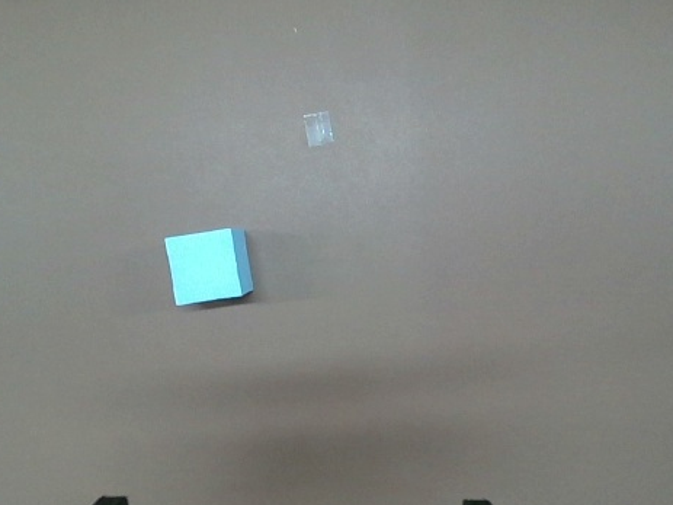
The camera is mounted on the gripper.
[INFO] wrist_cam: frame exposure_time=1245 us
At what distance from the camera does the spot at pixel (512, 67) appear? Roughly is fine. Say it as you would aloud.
fifty-four centimetres

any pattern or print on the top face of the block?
No, plain solid colour

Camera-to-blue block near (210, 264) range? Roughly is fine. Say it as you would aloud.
fifty centimetres

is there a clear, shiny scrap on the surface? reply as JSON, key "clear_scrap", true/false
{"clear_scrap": true}

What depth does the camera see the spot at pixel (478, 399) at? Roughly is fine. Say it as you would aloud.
fifty-five centimetres

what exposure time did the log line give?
The log gives an exposure time of 1245 us.

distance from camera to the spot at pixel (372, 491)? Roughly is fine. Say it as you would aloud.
fifty-five centimetres

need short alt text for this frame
A light blue block and a small clear scrap on a plain grey-brown surface.

